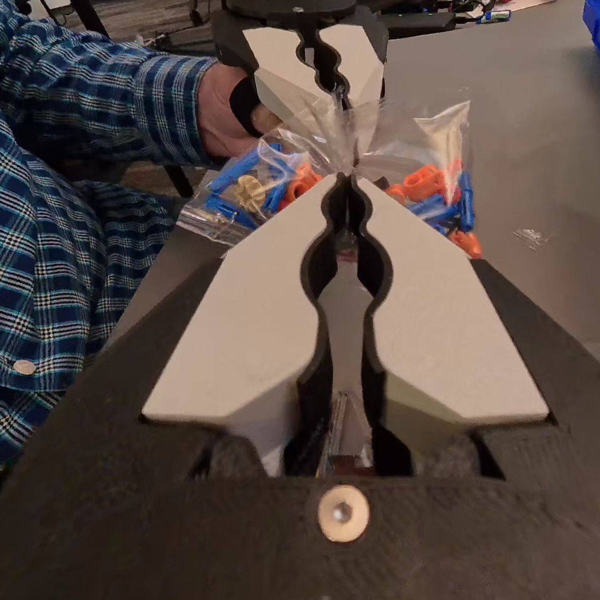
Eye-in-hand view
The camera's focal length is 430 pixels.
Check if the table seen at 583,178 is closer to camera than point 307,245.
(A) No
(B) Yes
(A) No
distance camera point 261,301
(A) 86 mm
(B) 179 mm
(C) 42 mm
(A) 86 mm
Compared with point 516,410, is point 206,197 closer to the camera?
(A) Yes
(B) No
(B) No
